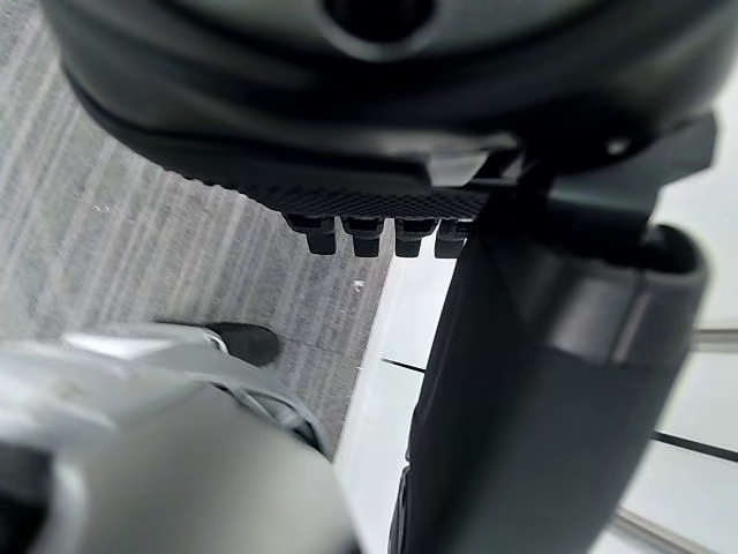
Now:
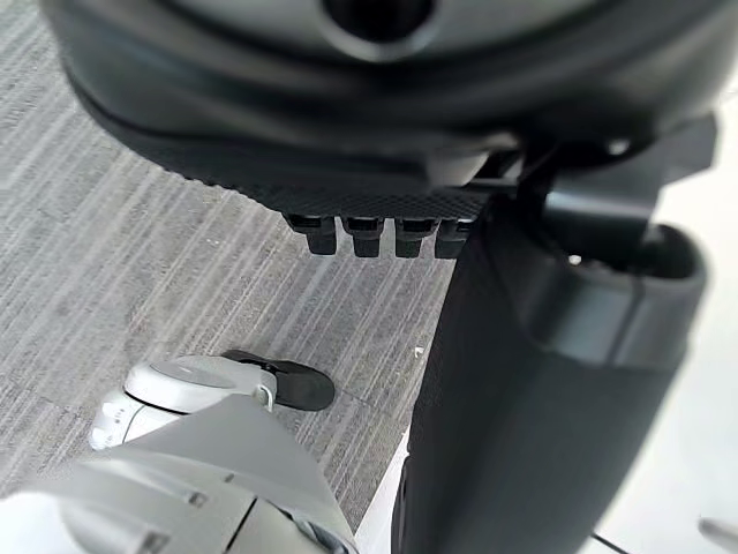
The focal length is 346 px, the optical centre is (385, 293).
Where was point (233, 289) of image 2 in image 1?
[139, 257]
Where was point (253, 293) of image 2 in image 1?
[163, 258]
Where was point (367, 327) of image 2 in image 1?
[299, 270]
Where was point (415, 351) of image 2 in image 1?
[355, 285]
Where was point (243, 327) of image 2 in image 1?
[162, 295]
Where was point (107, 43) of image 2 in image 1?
on the gripper
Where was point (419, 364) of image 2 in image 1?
[362, 297]
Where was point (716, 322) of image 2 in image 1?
hidden
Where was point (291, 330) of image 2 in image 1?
[217, 289]
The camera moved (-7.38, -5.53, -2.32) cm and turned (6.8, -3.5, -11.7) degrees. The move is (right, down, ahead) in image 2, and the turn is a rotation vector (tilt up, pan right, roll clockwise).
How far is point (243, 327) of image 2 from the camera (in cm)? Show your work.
Match in image 1: (162, 295)
Lens distortion: small
With the camera's turn undone = (162, 295) rotated by (-6.8, 3.5, 11.7) degrees = (191, 293)
Shift in x = 191 - 243 = -52 px
Pixels from centre = 191 - 385 = -194 px
Depth = (focal length * move right - pixels from centre * move ahead) / shift = (346 * (-7.38) - (-194) * (-2.32)) / (-52) = (-2553.48 - 450.08) / (-52) = -3003.56 / (-52) = 57.8 cm
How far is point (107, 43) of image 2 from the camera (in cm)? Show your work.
Match in image 1: it moves with the camera, so can't triangulate
Depth by eye ~ 4.1 cm
